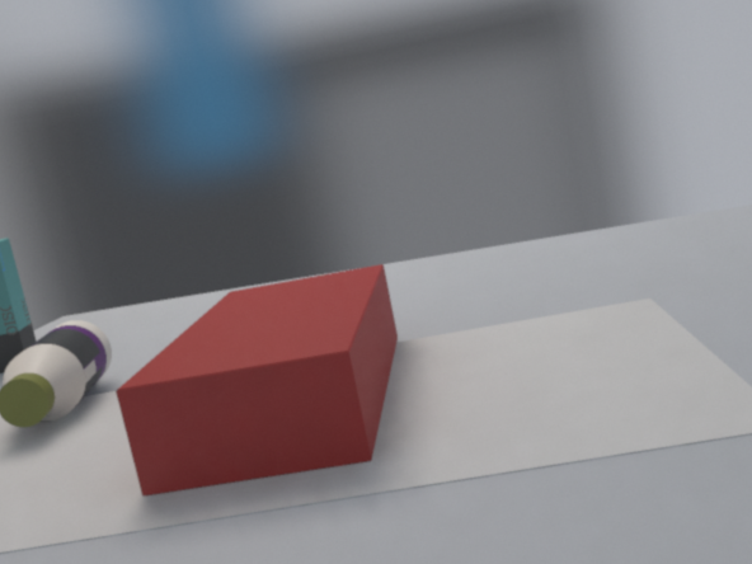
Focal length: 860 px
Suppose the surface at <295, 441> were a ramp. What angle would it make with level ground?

Roughly 90°

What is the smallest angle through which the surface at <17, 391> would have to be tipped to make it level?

Roughly 90°

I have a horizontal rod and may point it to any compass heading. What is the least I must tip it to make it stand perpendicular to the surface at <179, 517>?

Roughly 89°

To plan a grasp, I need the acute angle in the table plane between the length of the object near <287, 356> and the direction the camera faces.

Roughly 7°

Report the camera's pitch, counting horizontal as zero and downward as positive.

Roughly 11°

